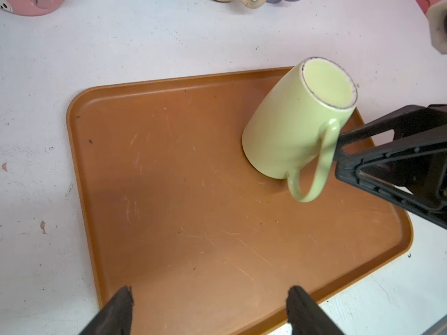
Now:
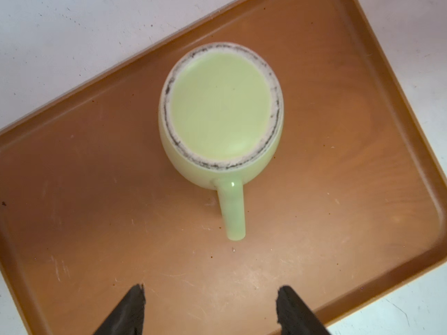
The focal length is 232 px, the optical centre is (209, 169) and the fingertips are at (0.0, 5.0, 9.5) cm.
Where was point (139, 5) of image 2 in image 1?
[224, 48]
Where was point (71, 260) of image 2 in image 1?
[143, 203]
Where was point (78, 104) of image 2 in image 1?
[174, 89]
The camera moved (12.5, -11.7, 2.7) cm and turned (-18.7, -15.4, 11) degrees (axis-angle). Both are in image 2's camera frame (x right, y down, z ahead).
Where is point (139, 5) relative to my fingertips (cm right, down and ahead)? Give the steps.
Same point in image 1: (224, 48)
Lens distortion: small
Without the rotation = (224, 48) rotated by (18.7, 15.4, -11) degrees = (262, -92)
Disparity in x = 262 - 139 = 123 px
Pixels from centre = 262 - 209 = 53 px
Depth = (focal length * move right - pixels from centre * move ahead) / disparity = (232 * 12.5 - 53 * 2.7) / 123 = (2900 - 143.1) / 123 = 2756.9 / 123 = 22.4 cm
Right of the camera: about -6.7 cm
Down from the camera: about -14.9 cm
From the fingertips = (right, down, depth) - fingertips = (-6.7, -14.9, 22.4) - (0.0, 5.0, 9.5) = (-6.7, -19.9, 12.9) cm
Is that point where the fingertips would close? no
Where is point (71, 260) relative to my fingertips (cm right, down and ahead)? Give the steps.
Same point in image 1: (143, 203)
Lens distortion: small
Without the rotation = (143, 203) rotated by (18.7, 15.4, -11) degrees = (207, 132)
Disparity in x = 207 - 71 = 136 px
Pixels from centre = 207 - 209 = -2 px
Depth = (focal length * move right - pixels from centre * move ahead) / disparity = (232 * 12.5 - (-2) * 2.7) / 136 = (2900 - (-5.4)) / 136 = 2905.4 / 136 = 21.4 cm
Right of the camera: about -12.8 cm
Down from the camera: about 7.8 cm
From the fingertips = (right, down, depth) - fingertips = (-12.8, 7.8, 21.4) - (0.0, 5.0, 9.5) = (-12.8, 2.8, 11.9) cm
Is that point where the fingertips would close? no
